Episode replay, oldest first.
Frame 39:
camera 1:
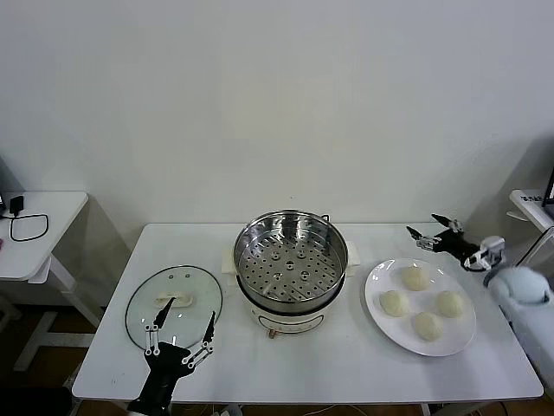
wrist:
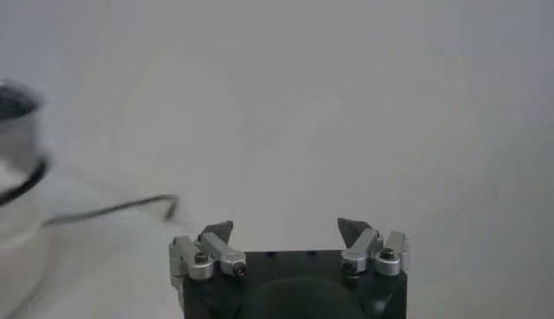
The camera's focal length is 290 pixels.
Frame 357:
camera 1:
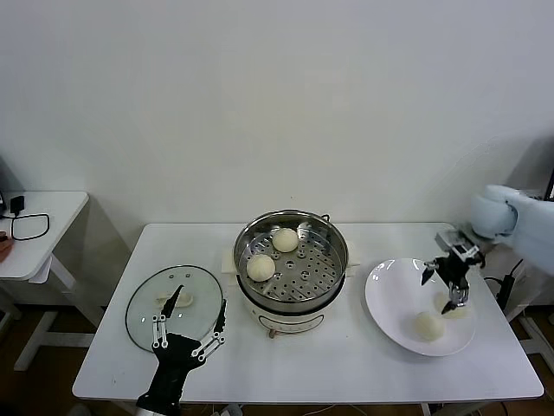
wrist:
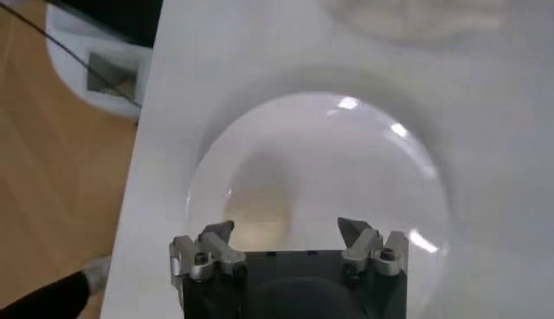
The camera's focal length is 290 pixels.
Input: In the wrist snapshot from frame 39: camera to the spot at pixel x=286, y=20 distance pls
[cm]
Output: Depth: 38.8 centimeters.
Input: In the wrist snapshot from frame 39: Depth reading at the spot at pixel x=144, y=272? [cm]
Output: 41.6 centimeters.
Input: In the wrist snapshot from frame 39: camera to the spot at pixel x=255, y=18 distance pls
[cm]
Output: That's 39.9 centimeters.
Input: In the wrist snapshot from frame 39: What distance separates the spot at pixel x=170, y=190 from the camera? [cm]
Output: About 51.8 centimeters.
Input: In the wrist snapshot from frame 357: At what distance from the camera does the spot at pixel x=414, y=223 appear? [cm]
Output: Depth: 35.4 centimeters.
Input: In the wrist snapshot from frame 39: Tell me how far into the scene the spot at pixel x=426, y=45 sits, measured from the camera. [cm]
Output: Roughly 34.5 centimeters from the viewpoint.
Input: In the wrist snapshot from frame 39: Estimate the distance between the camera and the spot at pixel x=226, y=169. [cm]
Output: Somewhere near 47.5 centimeters.
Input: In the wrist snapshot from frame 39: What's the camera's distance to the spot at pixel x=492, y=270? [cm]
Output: Looks like 39.2 centimeters.
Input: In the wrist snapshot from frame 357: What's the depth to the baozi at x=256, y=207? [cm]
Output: It's roughly 36.4 centimeters from the lens.
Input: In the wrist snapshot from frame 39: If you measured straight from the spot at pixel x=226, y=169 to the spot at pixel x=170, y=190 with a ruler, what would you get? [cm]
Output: 12.4 centimeters
